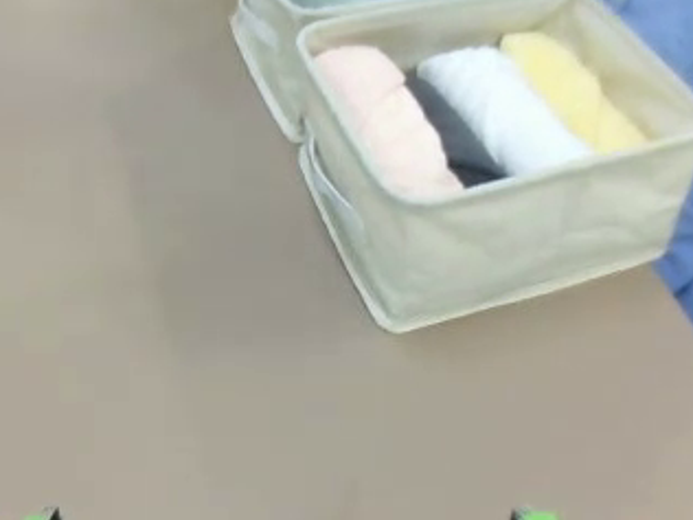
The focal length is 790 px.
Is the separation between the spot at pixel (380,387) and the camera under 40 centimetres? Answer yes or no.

no

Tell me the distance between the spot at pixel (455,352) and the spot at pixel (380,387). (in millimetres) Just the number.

66

